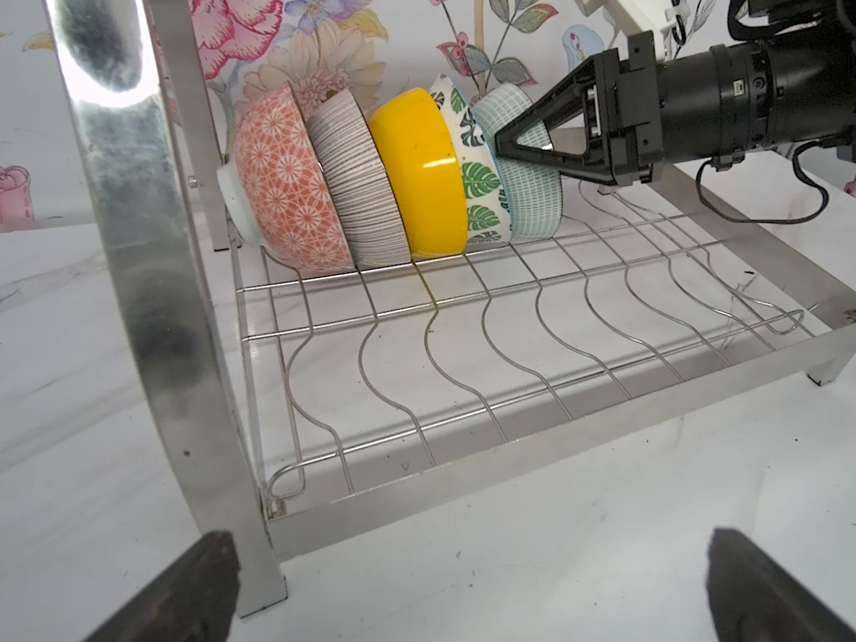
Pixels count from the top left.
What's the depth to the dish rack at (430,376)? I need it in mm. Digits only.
312
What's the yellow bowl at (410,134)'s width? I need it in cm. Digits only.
4.2
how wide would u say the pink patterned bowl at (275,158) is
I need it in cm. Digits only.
4.5
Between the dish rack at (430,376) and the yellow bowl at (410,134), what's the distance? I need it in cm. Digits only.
14.0
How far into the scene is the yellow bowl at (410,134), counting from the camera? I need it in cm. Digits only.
29.2
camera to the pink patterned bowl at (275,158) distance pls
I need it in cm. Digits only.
26.0
